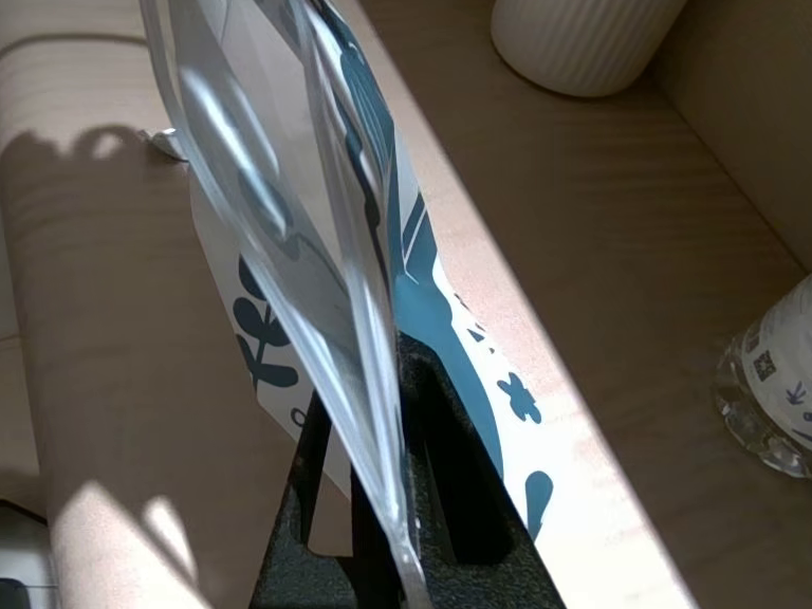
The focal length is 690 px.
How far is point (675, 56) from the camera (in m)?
0.38
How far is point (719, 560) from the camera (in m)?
0.25
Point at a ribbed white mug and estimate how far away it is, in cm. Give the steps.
Position in the image: (577, 37)
Endpoints: (495, 44), (658, 44)
Apparent size = 658 - 495 = 163 px
Actual size ≈ 8.3 cm
Distance = focal length · actual size / apparent size = 690 · 8.3 / 163 = 35.1 cm
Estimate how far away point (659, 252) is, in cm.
32.6
